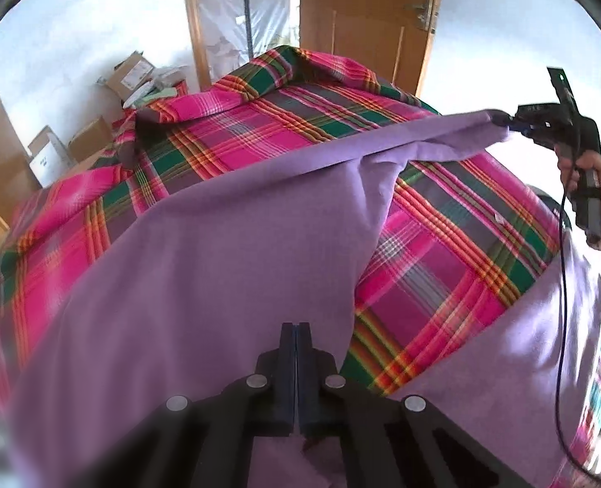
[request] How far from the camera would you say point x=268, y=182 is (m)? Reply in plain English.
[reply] Looks like 0.210 meters.
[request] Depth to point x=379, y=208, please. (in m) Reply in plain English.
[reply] Looks like 0.208 meters.
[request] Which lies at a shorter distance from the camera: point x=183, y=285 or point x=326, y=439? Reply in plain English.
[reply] Point x=326, y=439 is closer.
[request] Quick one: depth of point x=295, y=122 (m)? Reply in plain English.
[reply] The camera is 0.308 meters from point x=295, y=122.
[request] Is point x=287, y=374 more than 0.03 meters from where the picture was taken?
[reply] yes
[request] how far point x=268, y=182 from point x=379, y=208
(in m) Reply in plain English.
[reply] approx 0.095 meters
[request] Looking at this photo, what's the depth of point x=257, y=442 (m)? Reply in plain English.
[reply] That's 0.107 meters.
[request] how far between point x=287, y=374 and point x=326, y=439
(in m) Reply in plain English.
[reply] The distance is about 0.071 meters.
